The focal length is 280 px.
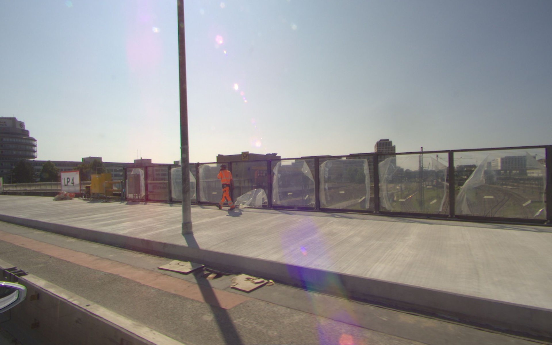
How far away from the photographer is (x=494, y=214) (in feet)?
23.9

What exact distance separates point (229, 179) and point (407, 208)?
20.3ft

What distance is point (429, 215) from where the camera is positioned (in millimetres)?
8004

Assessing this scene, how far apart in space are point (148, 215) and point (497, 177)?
34.4 feet

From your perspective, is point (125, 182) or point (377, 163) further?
point (125, 182)

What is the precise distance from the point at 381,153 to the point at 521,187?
3.41 m

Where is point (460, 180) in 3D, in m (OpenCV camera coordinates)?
(4.98, 0.06, 7.64)

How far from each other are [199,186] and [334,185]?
21.3ft

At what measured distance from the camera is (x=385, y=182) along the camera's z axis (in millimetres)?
8637

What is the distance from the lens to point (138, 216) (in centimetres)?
975

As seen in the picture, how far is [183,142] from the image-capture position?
6782 millimetres

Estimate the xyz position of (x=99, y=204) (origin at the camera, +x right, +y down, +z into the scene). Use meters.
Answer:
(-8.72, 1.26, 13.90)

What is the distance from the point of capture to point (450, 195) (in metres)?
7.59

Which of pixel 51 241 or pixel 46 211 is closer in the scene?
pixel 51 241

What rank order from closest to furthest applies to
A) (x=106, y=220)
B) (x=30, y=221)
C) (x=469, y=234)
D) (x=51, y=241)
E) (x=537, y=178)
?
(x=469, y=234), (x=537, y=178), (x=51, y=241), (x=106, y=220), (x=30, y=221)

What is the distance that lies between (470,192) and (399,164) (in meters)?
1.92

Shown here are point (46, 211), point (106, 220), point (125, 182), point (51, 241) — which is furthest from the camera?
point (125, 182)

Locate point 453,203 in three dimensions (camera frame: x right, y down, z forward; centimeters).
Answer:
(479, 68, 765)

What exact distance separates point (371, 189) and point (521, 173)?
11.9 feet

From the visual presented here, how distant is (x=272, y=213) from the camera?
952cm

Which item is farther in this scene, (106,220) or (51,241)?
(106,220)

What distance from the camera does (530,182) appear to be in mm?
6852

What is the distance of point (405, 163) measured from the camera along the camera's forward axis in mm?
8314
